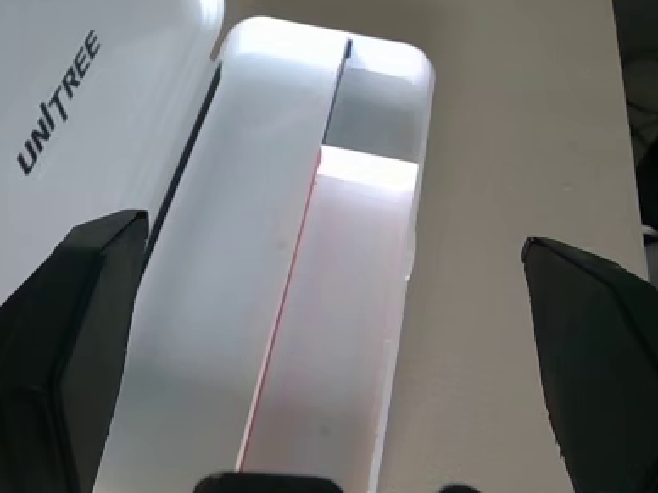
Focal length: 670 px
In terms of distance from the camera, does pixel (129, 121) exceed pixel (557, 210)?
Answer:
no
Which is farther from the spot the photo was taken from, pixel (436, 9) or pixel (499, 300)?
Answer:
That's pixel (436, 9).
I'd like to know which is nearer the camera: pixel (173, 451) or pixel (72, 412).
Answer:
The closer one is pixel (72, 412).
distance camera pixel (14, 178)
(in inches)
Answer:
About 6.8 in.
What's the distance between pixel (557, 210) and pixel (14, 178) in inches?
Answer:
~7.3 in
